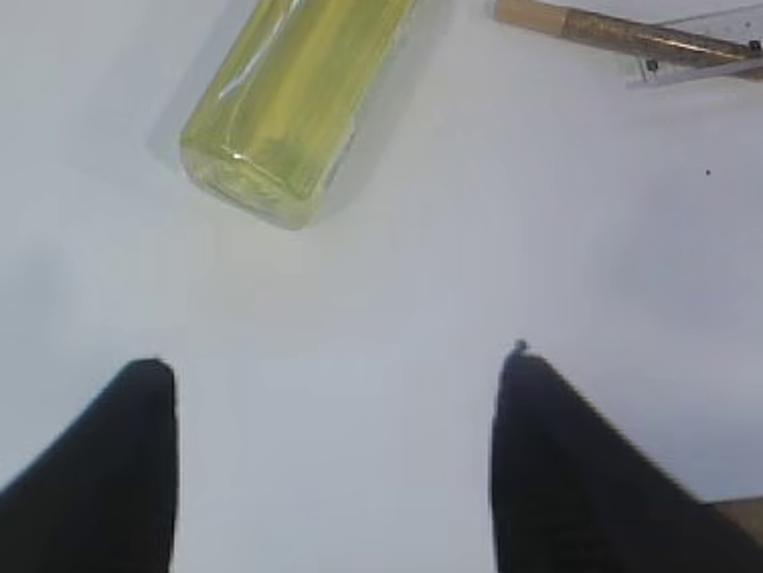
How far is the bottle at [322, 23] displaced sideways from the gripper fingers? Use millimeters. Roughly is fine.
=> Left 3 mm
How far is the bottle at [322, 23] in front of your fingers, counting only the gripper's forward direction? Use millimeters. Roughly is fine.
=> Around 297 mm
